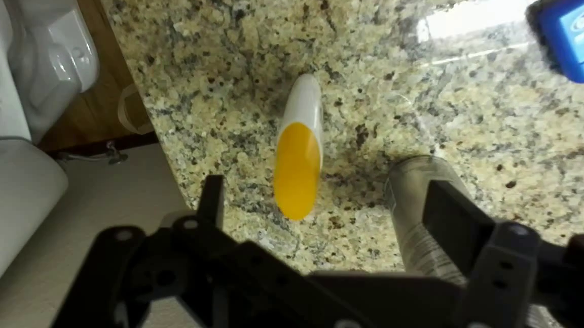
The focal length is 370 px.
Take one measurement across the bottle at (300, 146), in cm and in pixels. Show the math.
True size ~ 2.2 cm
Endpoints: (277, 144), (322, 148)
Size in the image = sqrt((322 - 277)**2 + (148 - 144)**2) = 45 px
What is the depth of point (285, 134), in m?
0.174
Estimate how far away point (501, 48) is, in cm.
22.7
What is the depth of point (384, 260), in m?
0.316
